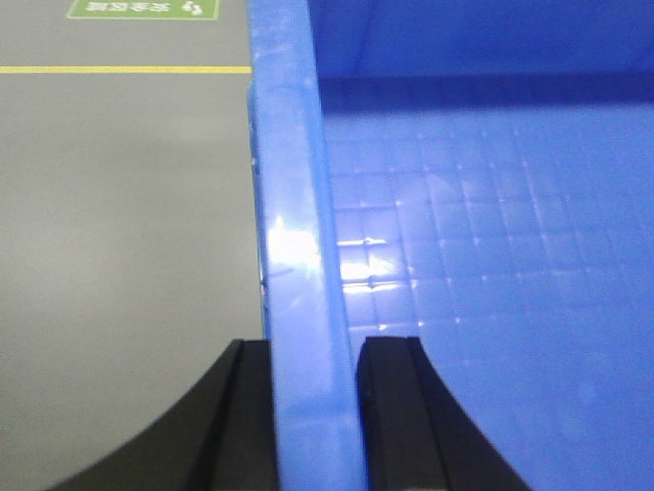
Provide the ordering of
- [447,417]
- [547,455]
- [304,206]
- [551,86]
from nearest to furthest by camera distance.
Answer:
[447,417], [304,206], [547,455], [551,86]

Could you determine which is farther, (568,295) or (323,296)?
(568,295)

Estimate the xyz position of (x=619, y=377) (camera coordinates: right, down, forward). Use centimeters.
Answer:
(17.0, 8.7, 28.4)

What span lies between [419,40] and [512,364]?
358 mm

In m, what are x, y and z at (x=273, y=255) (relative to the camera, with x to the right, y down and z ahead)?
(-0.010, 0.008, 0.118)

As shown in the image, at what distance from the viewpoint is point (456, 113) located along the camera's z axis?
0.44 metres

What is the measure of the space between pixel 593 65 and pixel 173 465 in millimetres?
708

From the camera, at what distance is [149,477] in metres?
0.07

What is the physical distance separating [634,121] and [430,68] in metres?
0.25

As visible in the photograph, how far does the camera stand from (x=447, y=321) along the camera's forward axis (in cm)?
27.5

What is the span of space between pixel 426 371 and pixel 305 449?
0.089ft

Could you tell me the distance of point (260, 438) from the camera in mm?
87

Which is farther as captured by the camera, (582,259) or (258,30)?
(582,259)

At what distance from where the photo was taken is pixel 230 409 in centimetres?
9.1

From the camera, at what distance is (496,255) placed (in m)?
0.32

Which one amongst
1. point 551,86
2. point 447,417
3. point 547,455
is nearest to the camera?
point 447,417

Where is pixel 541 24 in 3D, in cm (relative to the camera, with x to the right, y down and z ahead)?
(23.7, -21.0, 53.6)

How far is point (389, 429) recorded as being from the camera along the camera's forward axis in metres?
0.08

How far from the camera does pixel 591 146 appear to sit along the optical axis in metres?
0.45

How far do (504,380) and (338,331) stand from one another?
0.17 metres

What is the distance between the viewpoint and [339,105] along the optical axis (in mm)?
505

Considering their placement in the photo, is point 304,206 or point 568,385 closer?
point 304,206
